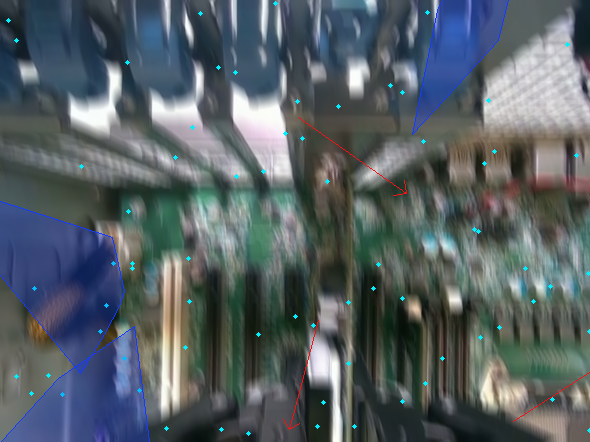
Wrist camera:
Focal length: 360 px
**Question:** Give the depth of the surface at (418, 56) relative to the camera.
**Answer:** The camera's distance to the surface at (418, 56) comes out to 76 millimeters.

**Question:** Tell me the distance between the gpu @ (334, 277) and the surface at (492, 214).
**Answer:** The straight-line distance between the gpu @ (334, 277) and the surface at (492, 214) is 111 millimeters.

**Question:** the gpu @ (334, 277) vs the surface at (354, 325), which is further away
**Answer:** Of the gpu @ (334, 277) and the surface at (354, 325), the more distant from the viewpoint is the surface at (354, 325).

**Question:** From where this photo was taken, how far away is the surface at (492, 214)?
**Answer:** The range from the camera to the surface at (492, 214) is 189 millimeters.

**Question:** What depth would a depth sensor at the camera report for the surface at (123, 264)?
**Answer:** The surface at (123, 264) appears at a camera distance of 179 millimeters.

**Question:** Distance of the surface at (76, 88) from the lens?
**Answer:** The scene depth at the surface at (76, 88) is 80 millimeters.

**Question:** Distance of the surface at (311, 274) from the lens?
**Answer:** Looking through the camera, the surface at (311, 274) is about 194 millimeters away.

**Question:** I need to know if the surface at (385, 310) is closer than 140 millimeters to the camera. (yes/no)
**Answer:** no

